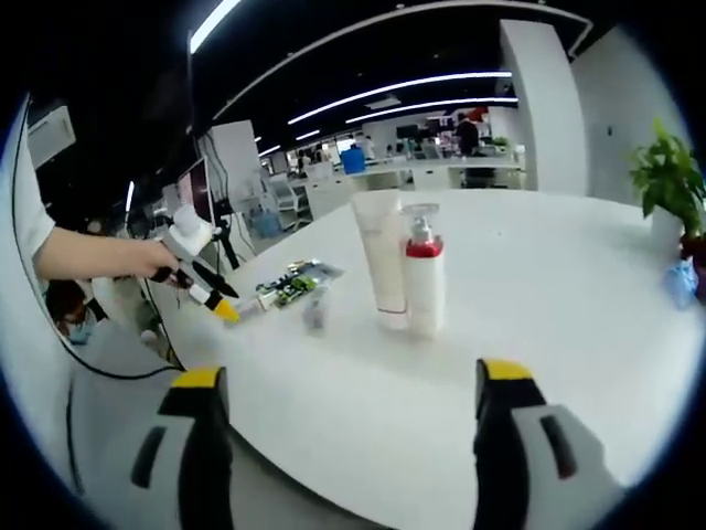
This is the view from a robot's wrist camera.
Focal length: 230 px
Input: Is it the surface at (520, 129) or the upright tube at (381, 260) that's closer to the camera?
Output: upright tube at (381, 260)
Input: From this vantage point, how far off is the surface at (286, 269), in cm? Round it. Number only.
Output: 58
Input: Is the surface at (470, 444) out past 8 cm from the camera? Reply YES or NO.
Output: YES
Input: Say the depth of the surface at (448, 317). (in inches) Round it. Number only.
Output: 12
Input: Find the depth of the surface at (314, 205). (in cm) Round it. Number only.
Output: 313
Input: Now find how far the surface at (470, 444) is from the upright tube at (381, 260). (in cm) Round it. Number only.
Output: 22
